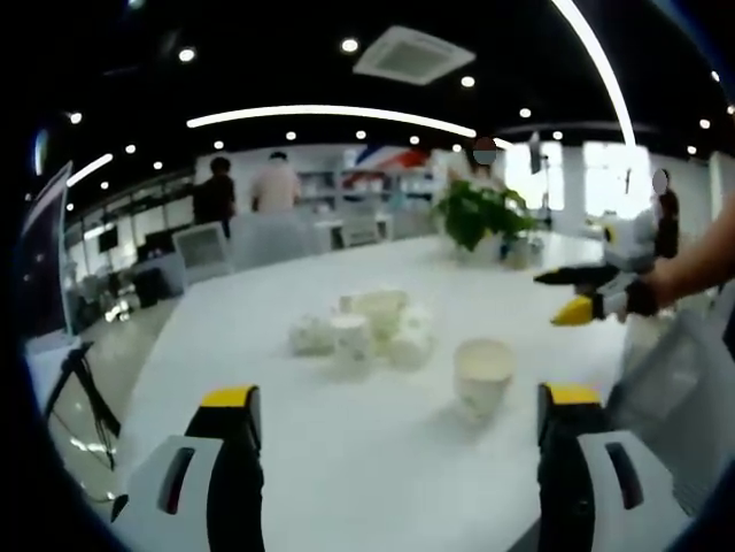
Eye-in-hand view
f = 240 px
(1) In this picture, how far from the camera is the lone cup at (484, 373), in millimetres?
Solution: Around 218 mm.
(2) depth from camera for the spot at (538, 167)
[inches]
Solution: The depth is 67.6 in.
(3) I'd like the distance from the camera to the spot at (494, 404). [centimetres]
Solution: About 22.1 cm from the camera.
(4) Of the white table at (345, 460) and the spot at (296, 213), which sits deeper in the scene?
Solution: Farther: the spot at (296, 213)
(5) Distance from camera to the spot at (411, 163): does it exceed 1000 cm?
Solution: no
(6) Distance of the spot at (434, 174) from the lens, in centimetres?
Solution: The camera is 610.6 cm from the spot at (434, 174).
